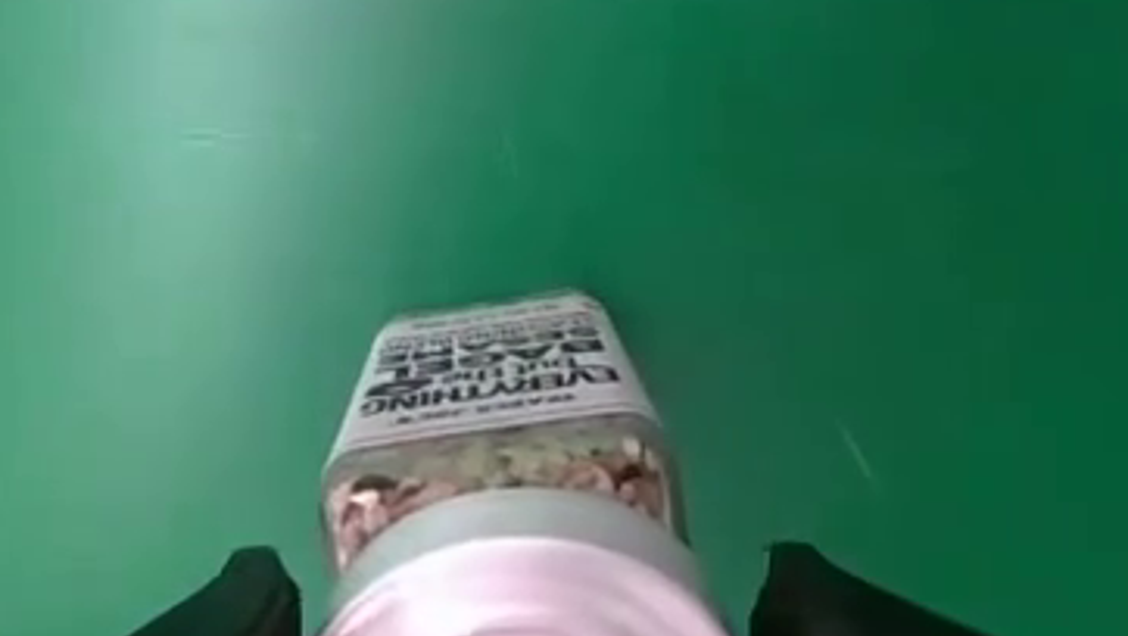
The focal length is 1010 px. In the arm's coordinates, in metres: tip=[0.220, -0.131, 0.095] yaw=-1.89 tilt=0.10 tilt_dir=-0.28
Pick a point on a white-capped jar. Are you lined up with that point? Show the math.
White-capped jar: at (512, 631)
Going straight down, the gripper lands at: (523, 600)
Offset right in the picture ~ -0.003 m
Offset up in the picture ~ 0.005 m, after correcting for the viewing angle (in raw pixels, the point is below the landing spot)
Picture right, in the arm's axes = (cos(yaw), sin(yaw)) = (cos(-1.89), sin(-1.89)) = (-0.314, -0.949)
Picture up, in the arm's axes = (-sin(yaw), cos(yaw)) = (0.949, -0.314)
Move = offset right * picture right + offset up * picture up = -0.003 * (-0.314, -0.949) + 0.005 * (0.949, -0.314) = (0.006, 0.001) m
New position = tip + move = (0.220, -0.131) + (0.006, 0.001) = (0.226, -0.130) m
Length of the move = sqrt(0.006**2 + 0.001**2) = 0.006 m
Lined up (within 0.02 m)? 0.006 < 0.02, so yes
